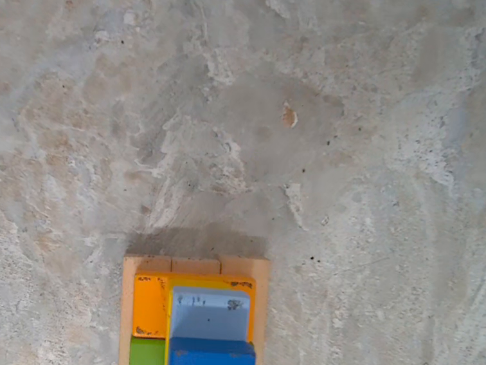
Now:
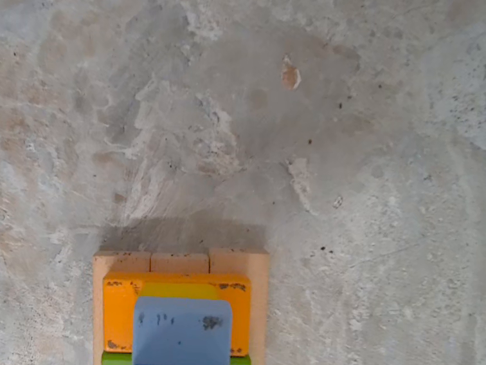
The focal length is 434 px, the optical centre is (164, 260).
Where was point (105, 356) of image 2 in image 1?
[133, 341]
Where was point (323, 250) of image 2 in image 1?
[312, 260]
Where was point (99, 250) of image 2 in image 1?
[127, 253]
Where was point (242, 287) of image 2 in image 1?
[250, 285]
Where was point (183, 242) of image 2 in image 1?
[197, 249]
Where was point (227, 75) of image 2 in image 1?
[238, 113]
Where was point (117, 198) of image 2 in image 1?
[143, 209]
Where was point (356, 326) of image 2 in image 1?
[338, 324]
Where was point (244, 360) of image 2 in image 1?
[248, 347]
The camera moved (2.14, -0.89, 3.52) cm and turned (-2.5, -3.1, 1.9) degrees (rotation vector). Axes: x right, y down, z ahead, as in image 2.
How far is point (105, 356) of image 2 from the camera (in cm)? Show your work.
Same point in image 1: (133, 341)
Lens distortion: small, but non-square pixels can throw off triangulation
Depth ≈ 17.5 cm
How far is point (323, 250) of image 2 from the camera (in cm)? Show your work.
Same point in image 1: (312, 260)
Lens distortion: small
Corrected for the turn = (312, 260) rotated by (2.5, 3.1, -1.9) degrees = (339, 235)
Shift in x = 339 - 323 = 16 px
Pixels from centre = 339 - 164 = 175 px
Depth = (focal length · move right - pixels from centre · move ahead) / shift = (434 · 2.14 - 175 · 3.52) / 16 = (928.76 - 616) / 16 = 312.76 / 16 = 19.5 cm
